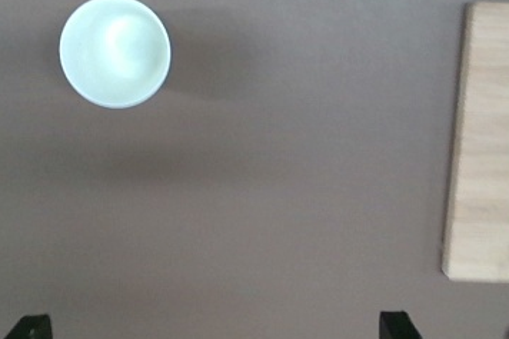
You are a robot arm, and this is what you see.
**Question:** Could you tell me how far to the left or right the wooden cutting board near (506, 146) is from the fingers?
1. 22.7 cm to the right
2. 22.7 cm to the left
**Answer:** 1.

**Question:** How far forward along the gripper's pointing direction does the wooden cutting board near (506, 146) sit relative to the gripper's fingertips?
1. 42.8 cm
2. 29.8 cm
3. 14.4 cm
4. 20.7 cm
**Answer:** 2.

